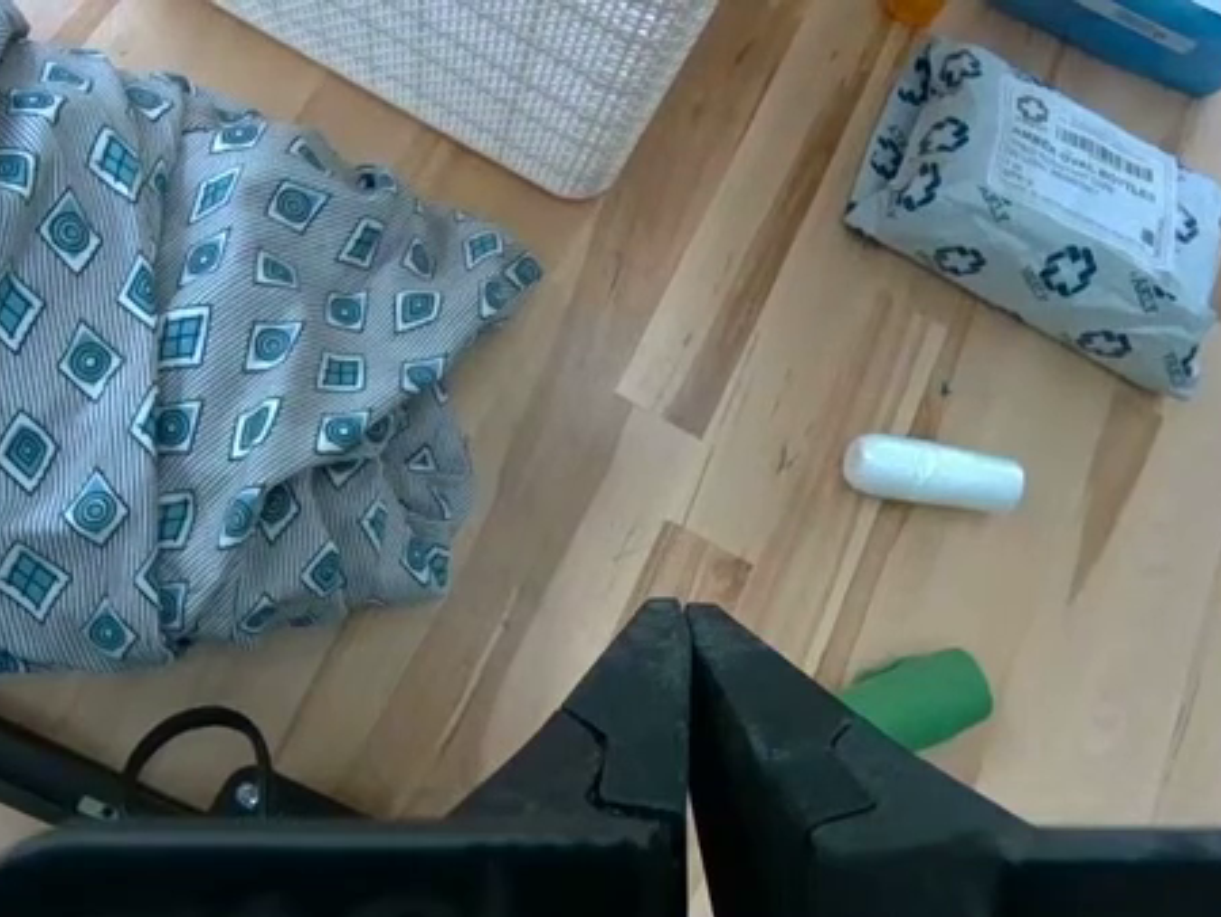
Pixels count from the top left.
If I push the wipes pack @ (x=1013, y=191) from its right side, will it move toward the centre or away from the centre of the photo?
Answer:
Toward the centre.
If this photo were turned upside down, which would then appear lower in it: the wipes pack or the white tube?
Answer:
The wipes pack.
